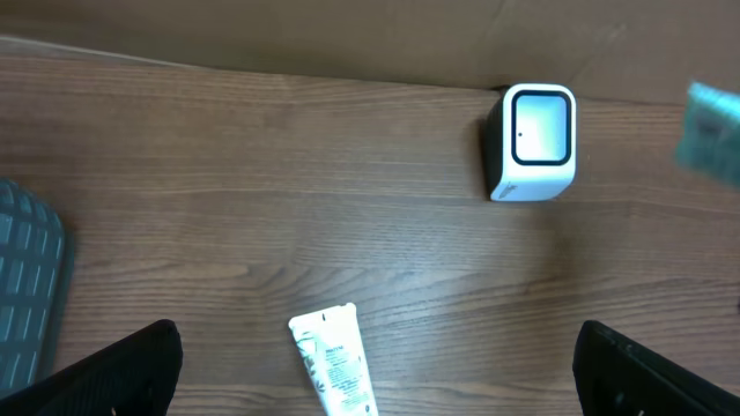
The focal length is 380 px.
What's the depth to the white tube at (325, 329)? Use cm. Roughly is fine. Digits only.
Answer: 38
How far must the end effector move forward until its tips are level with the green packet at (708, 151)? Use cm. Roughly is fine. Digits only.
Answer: 21
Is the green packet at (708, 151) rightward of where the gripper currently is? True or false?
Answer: true
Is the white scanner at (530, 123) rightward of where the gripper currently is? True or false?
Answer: true
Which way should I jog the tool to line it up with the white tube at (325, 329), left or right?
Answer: left
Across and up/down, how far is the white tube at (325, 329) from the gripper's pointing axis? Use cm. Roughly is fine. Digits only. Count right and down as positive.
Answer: -5, 21
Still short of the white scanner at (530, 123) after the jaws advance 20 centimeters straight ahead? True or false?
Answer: true
